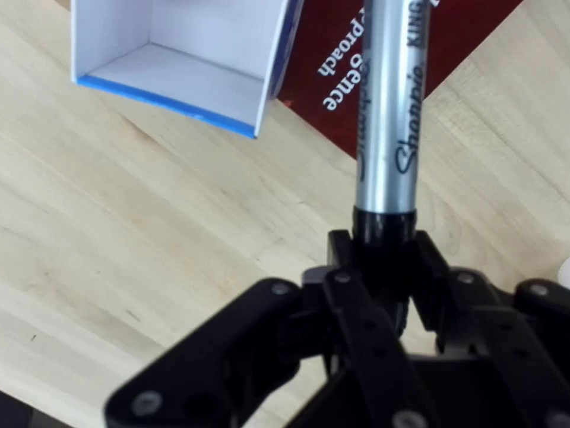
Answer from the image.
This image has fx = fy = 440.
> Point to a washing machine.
I don't see a washing machine.
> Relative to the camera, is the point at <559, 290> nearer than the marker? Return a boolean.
true
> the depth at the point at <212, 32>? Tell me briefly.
The camera sees the point at <212, 32> at a depth of 27.5 cm.
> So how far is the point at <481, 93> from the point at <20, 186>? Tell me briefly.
Taking depth into account, the point at <481, 93> and the point at <20, 186> are 39.6 cm apart.
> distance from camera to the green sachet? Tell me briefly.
I'd need a view that shows the green sachet, and this one doesn't.
